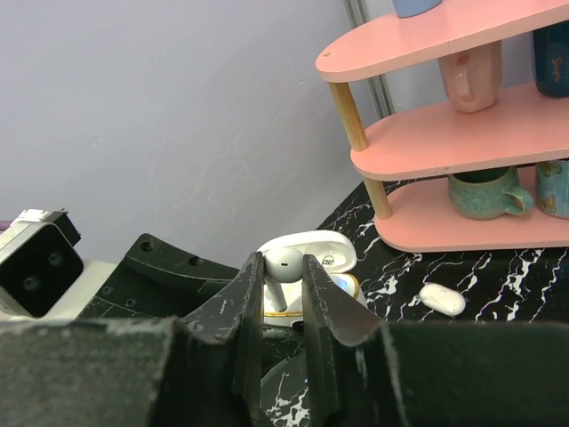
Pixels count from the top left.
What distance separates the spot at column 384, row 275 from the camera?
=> 24.8 inches
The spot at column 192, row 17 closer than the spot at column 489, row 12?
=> nope
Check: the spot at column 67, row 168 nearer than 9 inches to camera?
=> nope
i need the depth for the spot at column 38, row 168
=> 19.5 inches
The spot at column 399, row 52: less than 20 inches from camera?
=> yep
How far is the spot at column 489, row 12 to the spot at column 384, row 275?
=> 16.4 inches
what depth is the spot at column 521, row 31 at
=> 13.6 inches
